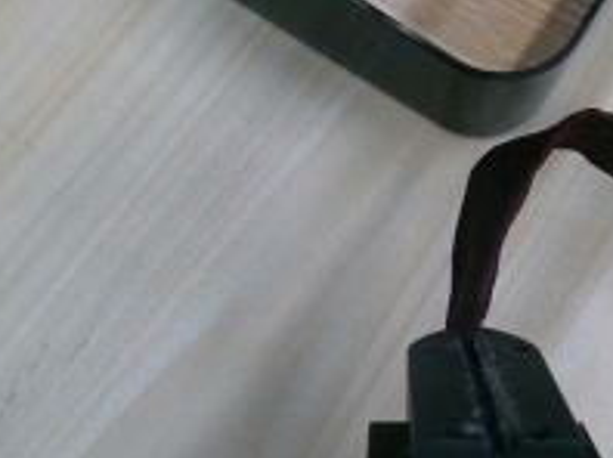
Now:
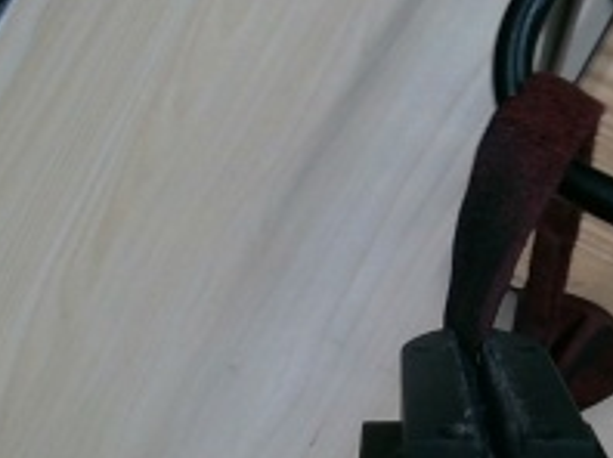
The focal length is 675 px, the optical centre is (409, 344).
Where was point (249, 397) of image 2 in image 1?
out of view
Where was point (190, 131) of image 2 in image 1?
out of view
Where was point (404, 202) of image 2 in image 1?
out of view
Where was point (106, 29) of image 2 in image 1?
out of view
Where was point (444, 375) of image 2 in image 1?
on the gripper
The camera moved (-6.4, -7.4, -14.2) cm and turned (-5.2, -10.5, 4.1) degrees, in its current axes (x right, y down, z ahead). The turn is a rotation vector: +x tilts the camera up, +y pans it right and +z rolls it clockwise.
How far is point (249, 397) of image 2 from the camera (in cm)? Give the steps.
In image 1: out of view, so can't triangulate
Depth by eye: about 32.0 cm
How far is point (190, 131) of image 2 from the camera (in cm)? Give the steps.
In image 1: out of view, so can't triangulate
Depth by eye: about 32.8 cm
